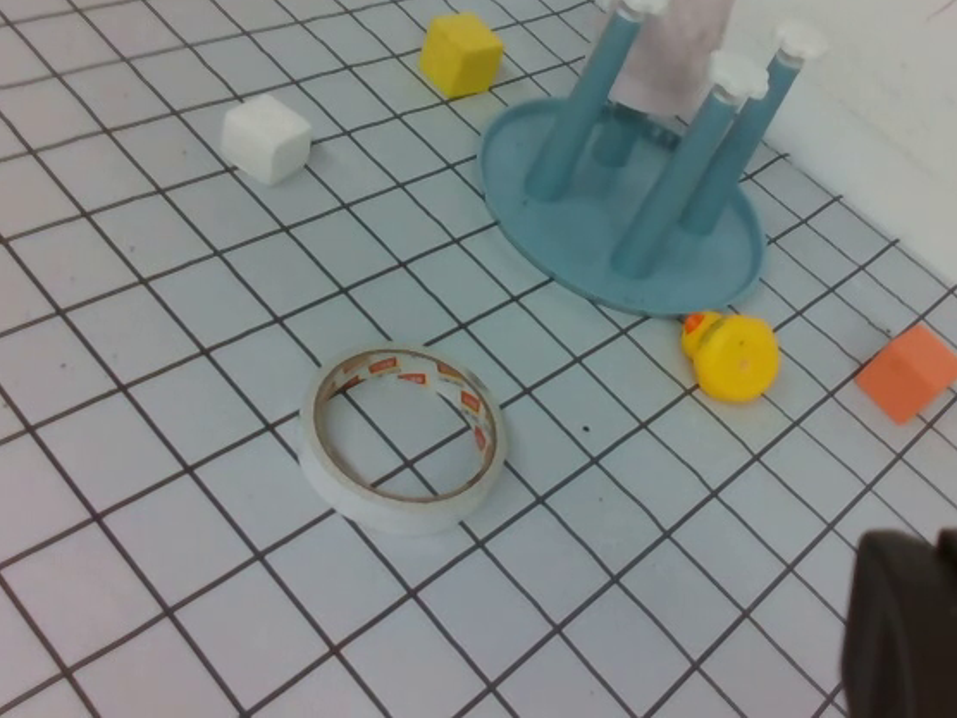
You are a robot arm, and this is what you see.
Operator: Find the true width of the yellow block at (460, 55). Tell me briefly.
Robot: 5.1 cm wide.
